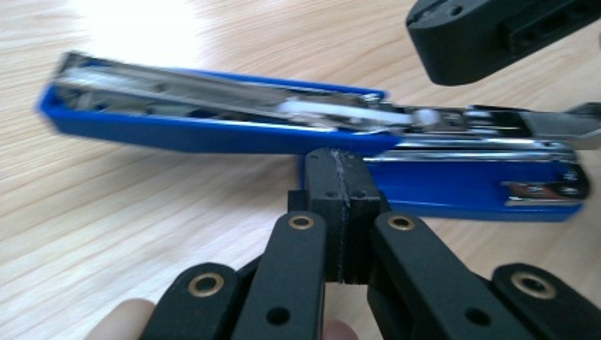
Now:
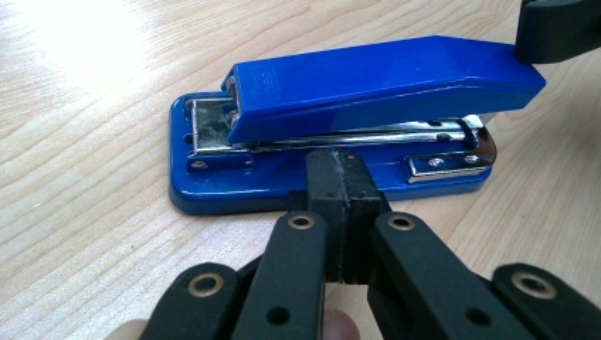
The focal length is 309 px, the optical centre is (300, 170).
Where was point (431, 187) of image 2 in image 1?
[524, 212]
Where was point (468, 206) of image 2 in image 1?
[557, 234]
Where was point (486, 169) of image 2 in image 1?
[579, 202]
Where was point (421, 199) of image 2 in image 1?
[513, 222]
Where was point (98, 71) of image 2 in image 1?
hidden
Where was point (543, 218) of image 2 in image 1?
out of view
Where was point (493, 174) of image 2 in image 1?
[586, 208]
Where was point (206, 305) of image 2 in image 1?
on the gripper
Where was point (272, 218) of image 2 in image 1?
hidden
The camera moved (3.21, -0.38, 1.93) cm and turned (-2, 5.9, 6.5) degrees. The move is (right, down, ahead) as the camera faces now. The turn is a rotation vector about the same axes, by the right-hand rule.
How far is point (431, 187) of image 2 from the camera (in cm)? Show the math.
In image 1: (524, 212)
Lens distortion: small
With the camera's turn undone = (524, 212) rotated by (2, -5.9, -6.5) degrees = (481, 177)
Disparity in x = 481 - 431 = 50 px
Pixels from centre = 481 - 300 = 181 px
Depth = (focal length * move right - pixels from centre * move ahead) / disparity = (309 * 3.21 - 181 * 1.93) / 50 = (991.89 - 349.33) / 50 = 642.56 / 50 = 12.9 cm
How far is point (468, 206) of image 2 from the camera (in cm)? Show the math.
In image 1: (557, 234)
Lens distortion: small
With the camera's turn undone = (557, 234) rotated by (2, -5.9, -6.5) degrees = (511, 193)
Disparity in x = 511 - 468 = 43 px
Pixels from centre = 511 - 300 = 211 px
Depth = (focal length * move right - pixels from centre * move ahead) / disparity = (309 * 3.21 - 211 * 1.93) / 43 = (991.89 - 407.23) / 43 = 584.66 / 43 = 13.6 cm
